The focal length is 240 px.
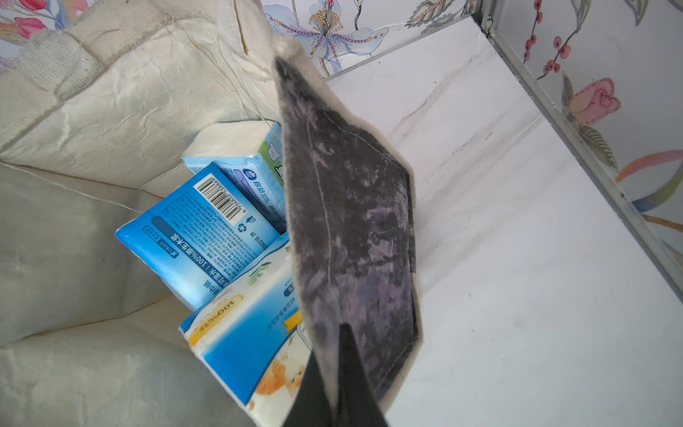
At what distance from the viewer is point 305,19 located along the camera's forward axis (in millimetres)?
433

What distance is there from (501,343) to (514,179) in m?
0.19

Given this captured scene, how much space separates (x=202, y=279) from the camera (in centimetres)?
20.1

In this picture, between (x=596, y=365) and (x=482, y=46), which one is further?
(x=482, y=46)

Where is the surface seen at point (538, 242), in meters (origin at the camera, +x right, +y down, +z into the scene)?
(0.239, 0.041, 0.278)

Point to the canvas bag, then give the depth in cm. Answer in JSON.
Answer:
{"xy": [111, 111], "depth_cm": 18.2}

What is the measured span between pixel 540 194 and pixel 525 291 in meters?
0.11

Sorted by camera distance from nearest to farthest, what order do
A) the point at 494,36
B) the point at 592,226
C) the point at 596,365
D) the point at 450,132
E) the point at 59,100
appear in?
1. the point at 59,100
2. the point at 596,365
3. the point at 592,226
4. the point at 450,132
5. the point at 494,36

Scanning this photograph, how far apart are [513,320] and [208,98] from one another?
1.241 feet

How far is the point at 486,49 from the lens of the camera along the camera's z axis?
39.4 cm

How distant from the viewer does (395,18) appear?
0.46m

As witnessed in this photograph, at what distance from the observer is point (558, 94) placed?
363 mm

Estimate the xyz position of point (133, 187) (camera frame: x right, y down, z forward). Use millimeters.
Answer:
(-217, -17, 259)

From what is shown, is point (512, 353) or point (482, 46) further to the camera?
point (482, 46)

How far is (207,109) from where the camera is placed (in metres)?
0.23

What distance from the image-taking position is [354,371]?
7.0cm

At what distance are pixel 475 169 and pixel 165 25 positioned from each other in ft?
1.18

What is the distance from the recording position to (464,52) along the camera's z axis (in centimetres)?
40.6
